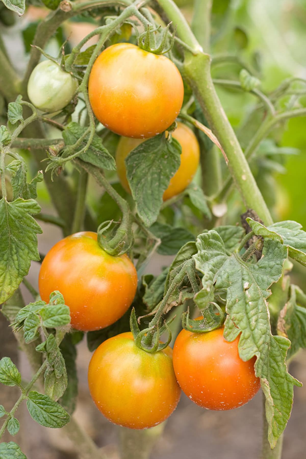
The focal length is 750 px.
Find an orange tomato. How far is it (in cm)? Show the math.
Pixel: (88, 281)
Endpoints: (51, 249), (124, 312)
Size in pixels = sqrt((124 - 51)^2 + (312 - 249)^2) = 96 px
Real size ≈ 6.1 cm
Depth = focal length * real size / size in pixels = 750 * 6.1 / 96 = 47.7 cm
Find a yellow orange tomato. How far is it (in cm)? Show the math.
Pixel: (182, 169)
Endpoints: (116, 162), (199, 158)
Size in pixels = sqrt((199 - 116)^2 + (162 - 158)^2) = 83 px
Real size ≈ 6.3 cm
Depth = focal length * real size / size in pixels = 750 * 6.3 / 83 = 56.9 cm
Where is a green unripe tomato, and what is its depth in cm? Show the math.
Pixel: (50, 87)
Endpoints: (41, 62), (60, 110)
Size in pixels = sqrt((60 - 41)^2 + (110 - 62)^2) = 52 px
Real size ≈ 3.3 cm
Depth = focal length * real size / size in pixels = 750 * 3.3 / 52 = 47.6 cm
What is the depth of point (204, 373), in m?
0.44
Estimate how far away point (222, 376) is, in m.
0.44
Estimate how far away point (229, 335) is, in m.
0.43
